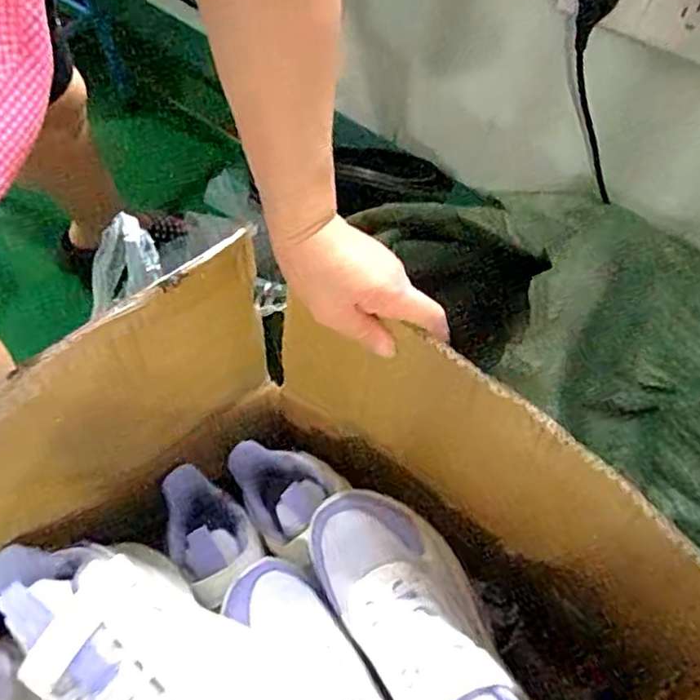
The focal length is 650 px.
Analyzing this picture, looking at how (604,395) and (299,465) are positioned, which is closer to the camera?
(299,465)

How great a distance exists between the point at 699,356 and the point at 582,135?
0.282 meters

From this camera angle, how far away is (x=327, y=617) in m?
0.457

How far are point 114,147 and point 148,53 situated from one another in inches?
5.71

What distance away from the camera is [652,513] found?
348mm

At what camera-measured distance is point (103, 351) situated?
17.84 inches

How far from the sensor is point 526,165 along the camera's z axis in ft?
2.696

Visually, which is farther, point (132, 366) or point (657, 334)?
point (657, 334)

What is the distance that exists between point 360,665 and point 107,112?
79.0 cm

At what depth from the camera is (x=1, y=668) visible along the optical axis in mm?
433

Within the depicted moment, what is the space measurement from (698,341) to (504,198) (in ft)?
0.967

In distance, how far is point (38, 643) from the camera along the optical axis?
379mm

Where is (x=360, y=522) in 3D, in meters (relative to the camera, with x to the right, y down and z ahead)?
(0.006, 0.117, 0.467)

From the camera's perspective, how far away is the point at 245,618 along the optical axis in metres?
0.449

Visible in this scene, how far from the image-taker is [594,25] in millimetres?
627

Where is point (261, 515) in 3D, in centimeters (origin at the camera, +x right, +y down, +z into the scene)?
(-7.4, 13.2, 54.8)

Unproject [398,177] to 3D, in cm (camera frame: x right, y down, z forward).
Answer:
(7.4, -26.8, 96.7)

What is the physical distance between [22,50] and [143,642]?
0.428m

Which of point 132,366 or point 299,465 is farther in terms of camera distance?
point 299,465

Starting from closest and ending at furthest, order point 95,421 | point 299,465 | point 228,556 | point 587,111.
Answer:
point 95,421, point 228,556, point 299,465, point 587,111

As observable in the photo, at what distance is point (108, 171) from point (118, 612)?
0.679m

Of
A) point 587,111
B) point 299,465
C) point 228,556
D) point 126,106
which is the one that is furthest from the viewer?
point 126,106

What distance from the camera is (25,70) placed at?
47.8 centimetres
